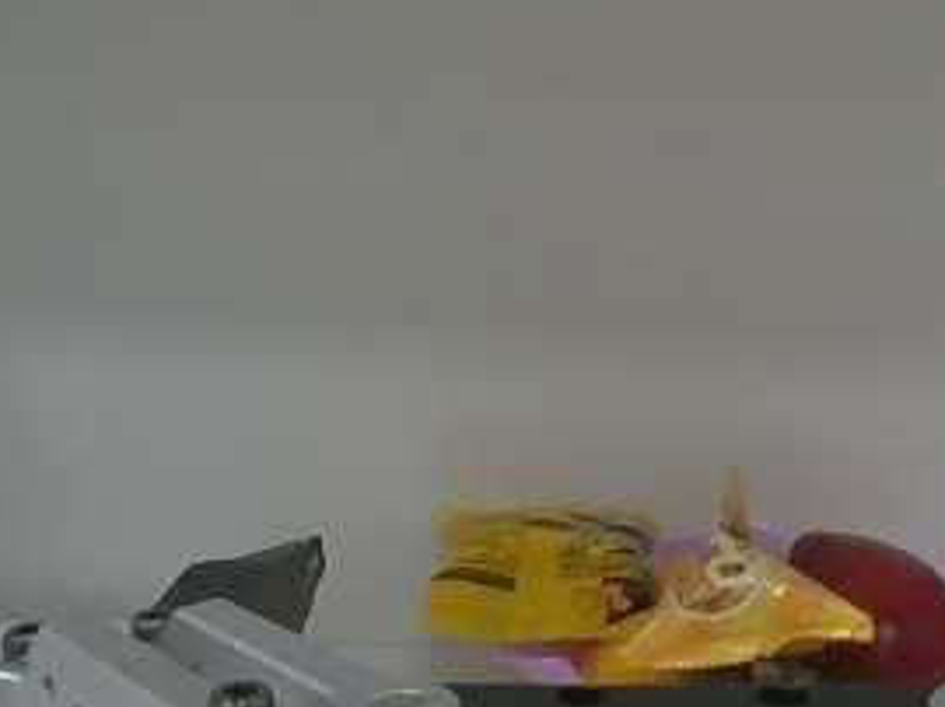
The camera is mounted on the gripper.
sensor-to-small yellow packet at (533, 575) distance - 52.3 cm
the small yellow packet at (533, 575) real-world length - 8.3 cm
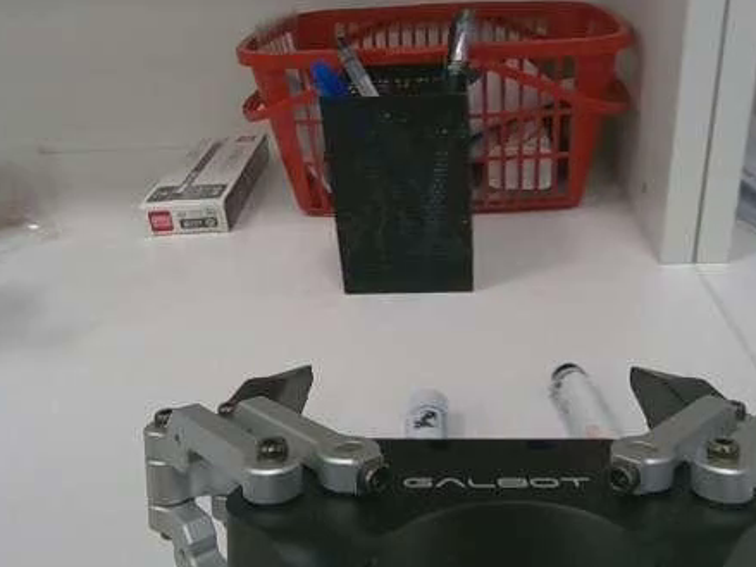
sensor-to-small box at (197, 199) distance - 44.7 cm
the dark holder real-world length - 13.0 cm
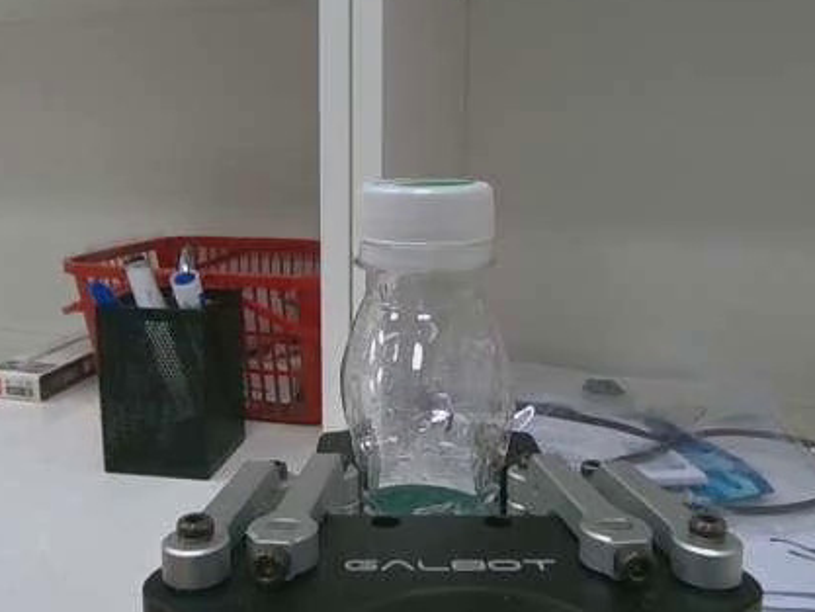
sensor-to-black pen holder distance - 47.9 cm
